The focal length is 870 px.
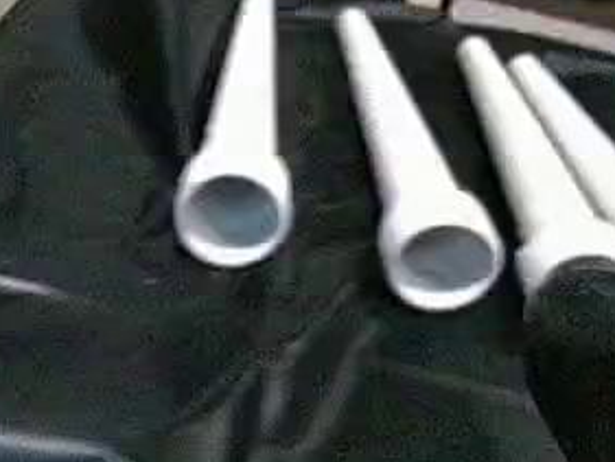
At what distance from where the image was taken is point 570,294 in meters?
0.097

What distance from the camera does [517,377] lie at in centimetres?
38.3

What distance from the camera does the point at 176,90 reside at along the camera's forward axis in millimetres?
557

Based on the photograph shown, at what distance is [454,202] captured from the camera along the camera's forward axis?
427 mm

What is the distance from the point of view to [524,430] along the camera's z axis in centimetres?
35.2

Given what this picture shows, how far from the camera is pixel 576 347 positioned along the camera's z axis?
0.095 metres

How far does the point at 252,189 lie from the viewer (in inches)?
17.78
